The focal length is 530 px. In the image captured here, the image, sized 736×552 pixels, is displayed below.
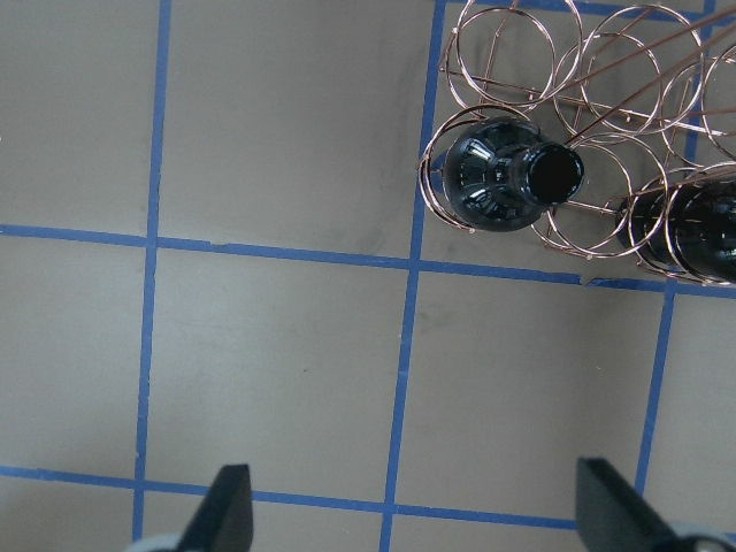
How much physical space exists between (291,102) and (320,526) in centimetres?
40.1

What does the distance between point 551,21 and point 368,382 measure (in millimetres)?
362

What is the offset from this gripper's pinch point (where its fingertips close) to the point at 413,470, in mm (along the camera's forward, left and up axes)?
(352, -29, -129)

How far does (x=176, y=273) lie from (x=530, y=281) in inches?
12.88

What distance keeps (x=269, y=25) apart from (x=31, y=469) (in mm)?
480

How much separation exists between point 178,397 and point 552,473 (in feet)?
1.193

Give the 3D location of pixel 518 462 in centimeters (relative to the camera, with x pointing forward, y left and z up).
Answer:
(50.9, -14.1, -17.8)

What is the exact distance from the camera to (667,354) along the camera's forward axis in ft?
1.625

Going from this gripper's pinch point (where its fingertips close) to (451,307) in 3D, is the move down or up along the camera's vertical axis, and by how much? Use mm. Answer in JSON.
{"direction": "up", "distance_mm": 28}

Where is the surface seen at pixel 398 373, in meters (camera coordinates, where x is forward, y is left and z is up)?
(0.502, -0.026, -0.091)

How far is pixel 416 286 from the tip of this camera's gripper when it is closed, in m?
0.338

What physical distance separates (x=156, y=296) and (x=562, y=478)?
42.1cm

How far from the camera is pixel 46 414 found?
51.5cm

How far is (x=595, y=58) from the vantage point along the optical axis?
47.0 cm

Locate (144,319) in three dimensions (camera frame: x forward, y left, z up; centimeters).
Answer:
(50.3, 21.2, -4.0)

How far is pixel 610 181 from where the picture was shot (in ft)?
1.570

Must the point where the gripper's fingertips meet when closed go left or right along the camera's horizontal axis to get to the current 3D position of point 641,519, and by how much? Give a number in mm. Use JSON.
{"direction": "right", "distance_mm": 45}

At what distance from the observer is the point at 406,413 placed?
1.661 ft

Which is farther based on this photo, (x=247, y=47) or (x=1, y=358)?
(x=1, y=358)

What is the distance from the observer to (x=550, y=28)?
0.468 metres

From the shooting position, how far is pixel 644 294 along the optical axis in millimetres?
490

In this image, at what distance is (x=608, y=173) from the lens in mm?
478

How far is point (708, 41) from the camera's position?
465 mm
